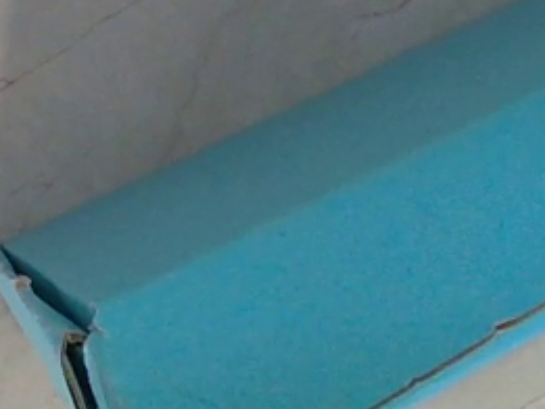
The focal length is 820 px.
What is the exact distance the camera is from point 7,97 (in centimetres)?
21.1

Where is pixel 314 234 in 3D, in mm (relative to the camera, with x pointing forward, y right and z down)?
(116, 5, 4)

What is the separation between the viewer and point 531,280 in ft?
0.37

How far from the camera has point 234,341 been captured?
0.330 feet

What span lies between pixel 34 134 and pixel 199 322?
0.13 m

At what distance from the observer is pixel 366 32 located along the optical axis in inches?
10.06

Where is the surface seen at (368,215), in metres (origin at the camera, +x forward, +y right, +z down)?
(0.119, 0.013, 0.002)

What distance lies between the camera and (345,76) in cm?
25.3

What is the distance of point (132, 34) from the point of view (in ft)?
0.73

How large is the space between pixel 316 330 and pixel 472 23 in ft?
0.61

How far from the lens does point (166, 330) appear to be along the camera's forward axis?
10.0cm

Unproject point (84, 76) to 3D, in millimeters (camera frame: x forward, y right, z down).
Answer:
(219, -51, -35)

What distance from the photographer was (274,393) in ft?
0.32

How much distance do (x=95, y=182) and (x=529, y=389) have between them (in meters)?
0.17

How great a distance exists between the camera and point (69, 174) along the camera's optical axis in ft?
0.72

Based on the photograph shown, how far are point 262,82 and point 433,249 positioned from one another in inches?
5.33

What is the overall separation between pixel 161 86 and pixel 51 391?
90mm
